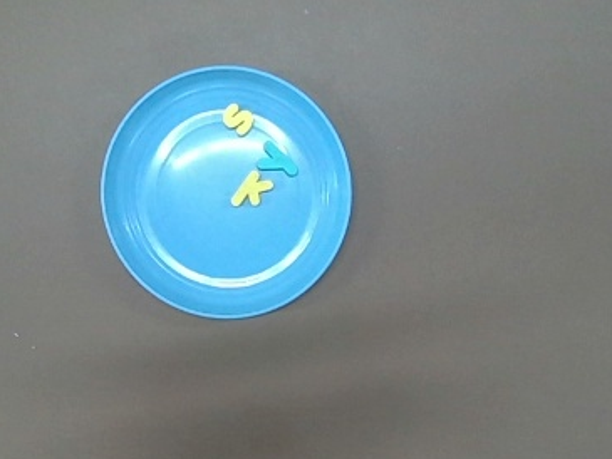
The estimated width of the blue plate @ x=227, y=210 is 19.7 cm.
